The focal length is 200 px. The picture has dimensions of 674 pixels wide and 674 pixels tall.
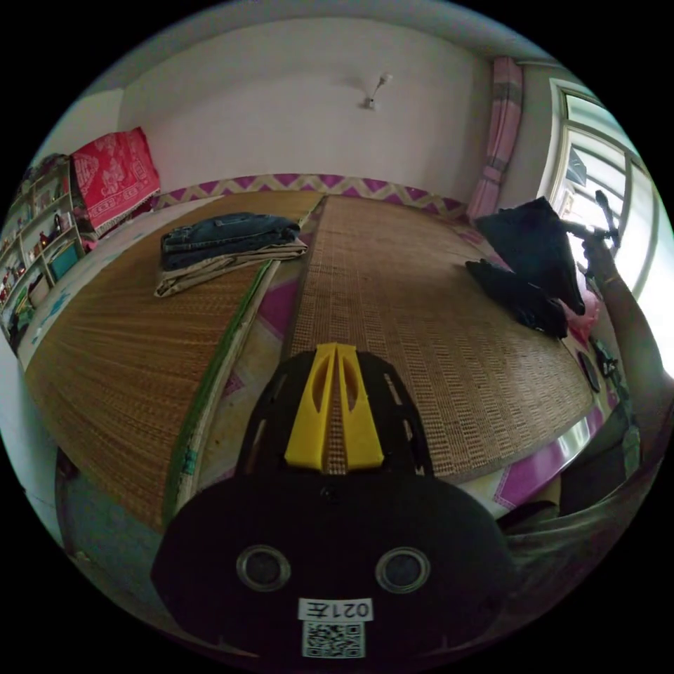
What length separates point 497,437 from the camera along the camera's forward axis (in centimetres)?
24.3

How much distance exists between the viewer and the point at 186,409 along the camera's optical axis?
0.700ft

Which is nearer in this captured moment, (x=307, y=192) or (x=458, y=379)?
(x=458, y=379)

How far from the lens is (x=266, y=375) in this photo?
29.4 centimetres

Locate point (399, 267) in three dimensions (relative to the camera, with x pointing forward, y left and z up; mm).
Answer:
(558, -174, 224)

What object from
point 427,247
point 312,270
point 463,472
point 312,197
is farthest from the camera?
point 312,197

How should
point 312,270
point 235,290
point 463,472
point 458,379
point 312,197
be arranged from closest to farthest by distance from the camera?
point 463,472 → point 458,379 → point 235,290 → point 312,270 → point 312,197

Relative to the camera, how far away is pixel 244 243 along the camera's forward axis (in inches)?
17.34

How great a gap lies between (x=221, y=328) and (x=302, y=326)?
149mm

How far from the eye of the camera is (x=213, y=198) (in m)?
1.300

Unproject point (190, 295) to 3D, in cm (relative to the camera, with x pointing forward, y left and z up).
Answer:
(36.4, 33.8, 10.5)

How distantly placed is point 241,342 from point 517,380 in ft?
1.833

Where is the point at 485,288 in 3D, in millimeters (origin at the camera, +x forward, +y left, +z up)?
(536, -471, 175)

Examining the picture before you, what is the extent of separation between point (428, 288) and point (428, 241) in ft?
1.572

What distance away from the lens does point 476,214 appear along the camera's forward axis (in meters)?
1.300

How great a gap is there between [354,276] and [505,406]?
0.441m

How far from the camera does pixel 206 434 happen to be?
21.0cm

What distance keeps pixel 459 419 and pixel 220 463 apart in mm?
344

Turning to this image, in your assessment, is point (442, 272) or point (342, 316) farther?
point (442, 272)

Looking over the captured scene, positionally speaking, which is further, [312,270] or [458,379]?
[312,270]

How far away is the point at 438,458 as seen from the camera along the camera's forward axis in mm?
222

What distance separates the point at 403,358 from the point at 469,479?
0.220 meters

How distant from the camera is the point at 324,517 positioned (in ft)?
0.133
